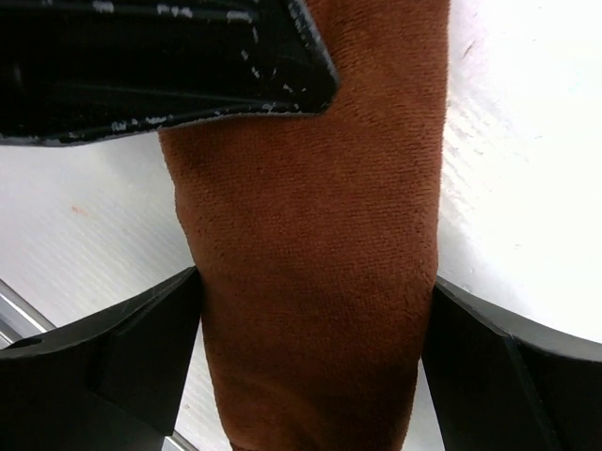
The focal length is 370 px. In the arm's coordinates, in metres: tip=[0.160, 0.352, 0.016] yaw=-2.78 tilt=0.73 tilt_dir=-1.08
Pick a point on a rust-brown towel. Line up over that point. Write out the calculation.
Rust-brown towel: at (308, 215)
Going straight down, the gripper lands at: (305, 275)
Error right in the image ≈ 0.006 m
Error up in the image ≈ 0.028 m
Image right, in the arm's axes = (cos(yaw), sin(yaw)) = (cos(-2.78), sin(-2.78)) = (-0.935, -0.354)
Image up, in the arm's axes = (-sin(yaw), cos(yaw)) = (0.354, -0.935)
Move = error right × image right + error up × image up = 0.006 × (-0.935, -0.354) + 0.028 × (0.354, -0.935) = (0.004, -0.028) m
Goal = tip + move = (0.160, 0.352) + (0.004, -0.028) = (0.164, 0.324) m
Distance to move = √(0.004² + (-0.028)²) = 0.028 m
Lined up before the move (within 0.02 m)? 0.028 ≥ 0.02, so no
